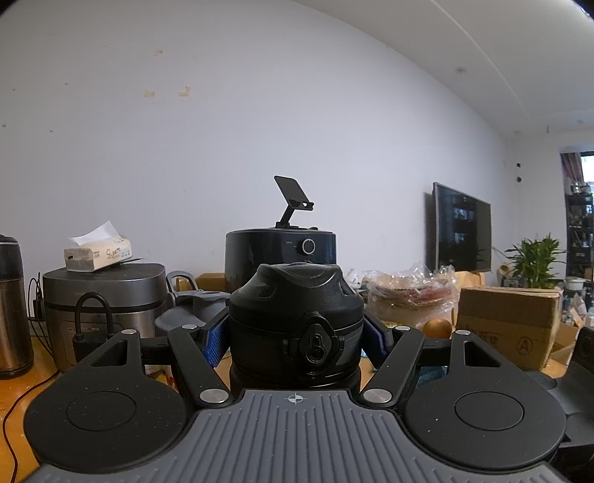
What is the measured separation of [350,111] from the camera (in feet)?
4.052

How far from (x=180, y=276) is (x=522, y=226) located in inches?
136.93

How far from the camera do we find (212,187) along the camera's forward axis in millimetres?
932

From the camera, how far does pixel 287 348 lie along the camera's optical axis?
0.098 m

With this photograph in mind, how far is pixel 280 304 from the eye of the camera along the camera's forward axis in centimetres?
10.1

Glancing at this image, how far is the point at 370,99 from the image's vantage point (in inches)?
51.34

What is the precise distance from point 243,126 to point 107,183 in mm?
547

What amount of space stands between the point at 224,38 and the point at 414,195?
1.295 metres

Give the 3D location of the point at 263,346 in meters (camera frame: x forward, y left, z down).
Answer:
(0.101, 0.012, 0.036)

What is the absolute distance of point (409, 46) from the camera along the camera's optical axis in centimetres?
137.6

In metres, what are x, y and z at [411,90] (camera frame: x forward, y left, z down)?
(1.502, -0.780, -1.074)

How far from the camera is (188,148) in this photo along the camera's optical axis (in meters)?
0.880

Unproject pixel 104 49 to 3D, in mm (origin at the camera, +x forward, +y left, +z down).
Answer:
(659, 747, -785)

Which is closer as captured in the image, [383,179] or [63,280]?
[63,280]

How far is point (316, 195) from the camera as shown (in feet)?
3.761

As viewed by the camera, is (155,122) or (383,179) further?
(383,179)

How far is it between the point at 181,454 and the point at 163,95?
3.569ft

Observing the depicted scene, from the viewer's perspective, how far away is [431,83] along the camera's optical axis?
163.8cm

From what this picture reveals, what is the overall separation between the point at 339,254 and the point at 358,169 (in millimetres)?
423

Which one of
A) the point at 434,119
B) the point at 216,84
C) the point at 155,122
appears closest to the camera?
the point at 155,122

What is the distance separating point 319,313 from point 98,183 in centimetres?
94.6

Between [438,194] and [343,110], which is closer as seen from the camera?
[343,110]

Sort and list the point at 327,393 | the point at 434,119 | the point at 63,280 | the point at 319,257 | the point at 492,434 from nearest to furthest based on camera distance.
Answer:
1. the point at 492,434
2. the point at 327,393
3. the point at 63,280
4. the point at 319,257
5. the point at 434,119
